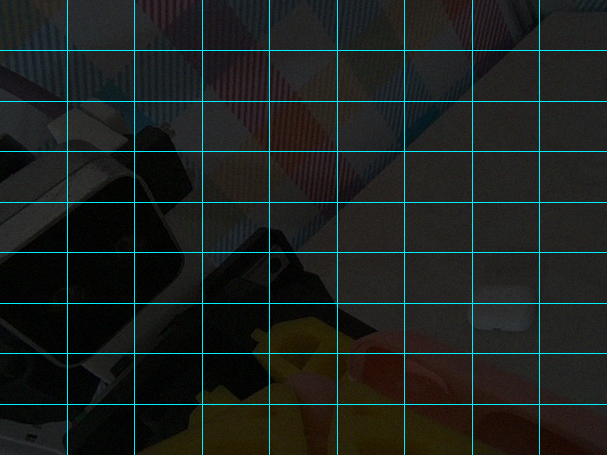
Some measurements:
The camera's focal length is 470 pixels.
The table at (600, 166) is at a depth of 47.0 centimetres.
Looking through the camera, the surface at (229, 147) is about 66.5 centimetres away.
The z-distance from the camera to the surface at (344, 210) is 69.7 centimetres.
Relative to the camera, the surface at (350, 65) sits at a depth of 68.9 centimetres.
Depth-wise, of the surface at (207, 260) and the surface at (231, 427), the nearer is the surface at (231, 427).
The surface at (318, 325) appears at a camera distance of 13.1 centimetres.
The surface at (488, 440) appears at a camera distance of 8.5 centimetres.
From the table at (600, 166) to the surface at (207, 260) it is 46.3 centimetres.
